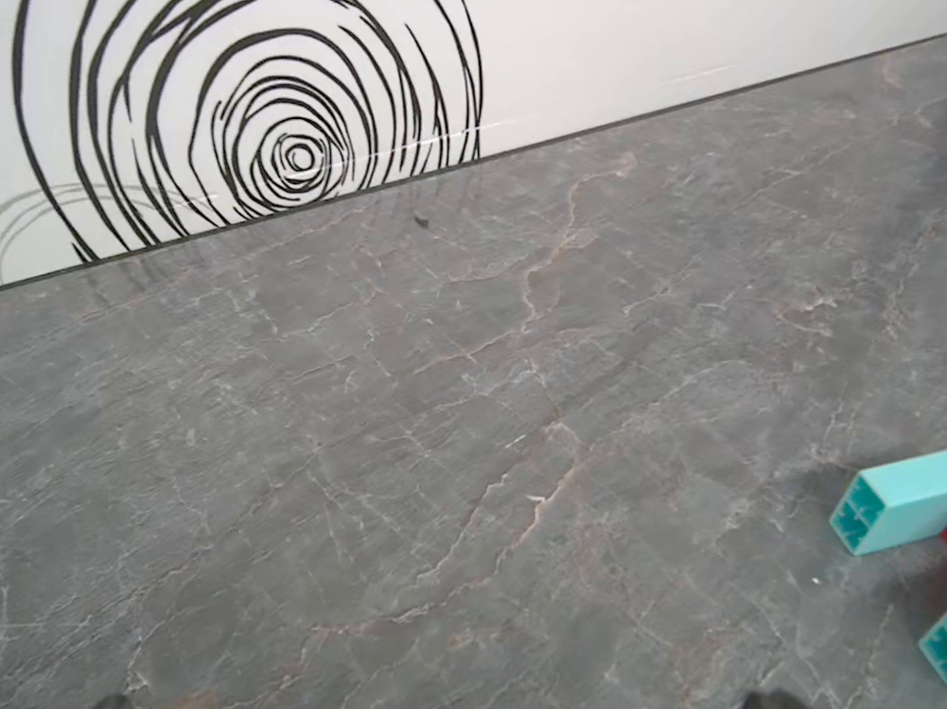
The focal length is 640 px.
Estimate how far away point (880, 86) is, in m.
0.529
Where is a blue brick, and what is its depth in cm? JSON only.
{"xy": [904, 498], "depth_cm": 22.8}
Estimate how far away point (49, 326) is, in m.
0.365
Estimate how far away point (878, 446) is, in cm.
27.9
